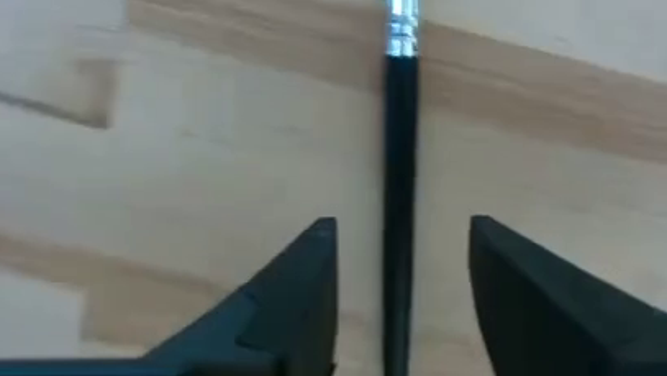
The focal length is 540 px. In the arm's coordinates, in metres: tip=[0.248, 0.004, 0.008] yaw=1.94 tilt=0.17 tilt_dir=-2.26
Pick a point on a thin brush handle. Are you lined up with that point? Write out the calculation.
Thin brush handle: pixel (403, 68)
Going straight down, the gripper lands at: (413, 215)
Gap right in the picture ≈ -0.003 m
Gap up in the picture ≈ 0.034 m
Picture right, in the arm's axes = (cos(yaw), sin(yaw)) = (cos(1.94), sin(1.94)) = (-0.361, 0.933)
Picture up, in the arm's axes = (-sin(yaw), cos(yaw)) = (-0.933, -0.361)
Move = gap right · picture right + gap up · picture up = -0.003 · (-0.361, 0.933) + 0.034 · (-0.933, -0.361) = (-0.031, -0.015) m
New position = tip + move = (0.248, 0.004) + (-0.031, -0.015) = (0.217, -0.011) m
Length of the move = √((-0.031)² + (-0.015)²) = 0.034 m
Lined up (within 0.02 m)? 0.034 ≥ 0.02, so no
